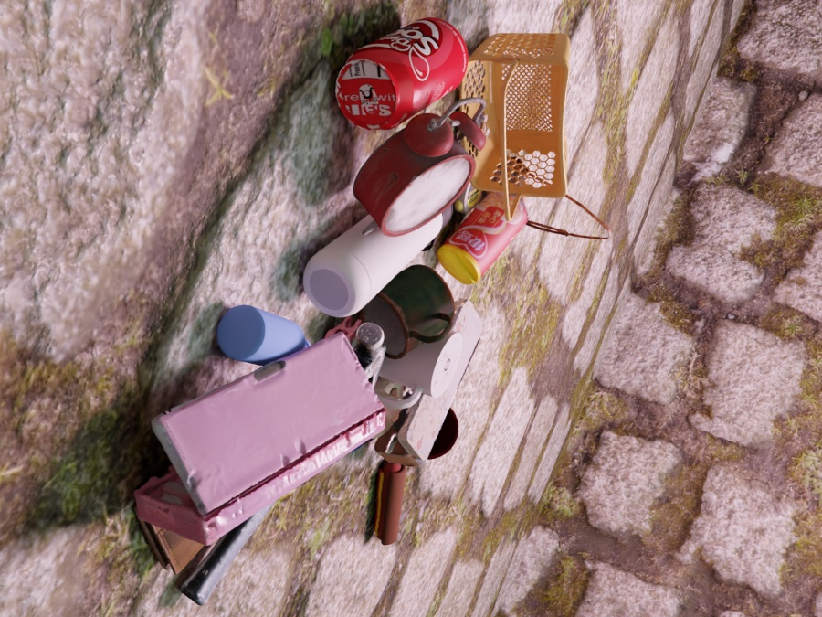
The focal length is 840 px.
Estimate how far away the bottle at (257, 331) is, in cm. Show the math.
Edges: (221, 315), (309, 345)
Real size ~ 8.4 cm
Size in pixels = sqrt((309 - 221)**2 + (345 - 315)**2) = 93 px
Distance from the camera = focal length * real size / size in pixels = 840 * 8.4 / 93 = 75.9 cm
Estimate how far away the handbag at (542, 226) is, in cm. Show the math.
Edges: (509, 158), (609, 231)
Real size ~ 16.8 cm
Size in pixels = sqrt((609 - 509)**2 + (231 - 158)**2) = 124 px
Distance from the camera = focal length * real size / size in pixels = 840 * 16.8 / 124 = 113.8 cm
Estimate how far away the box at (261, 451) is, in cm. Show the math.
Edges: (136, 508), (374, 387)
Real size ~ 22.8 cm
Size in pixels = sqrt((374 - 136)**2 + (508 - 387)**2) = 267 px
Distance from the camera = focal length * real size / size in pixels = 840 * 22.8 / 267 = 71.7 cm
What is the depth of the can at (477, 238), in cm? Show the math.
Edges: (519, 197), (451, 275)
Real size ~ 13.8 cm
Size in pixels = sqrt((519 - 451)**2 + (275 - 197)**2) = 103 px
Distance from the camera = focal length * real size / size in pixels = 840 * 13.8 / 103 = 112.5 cm
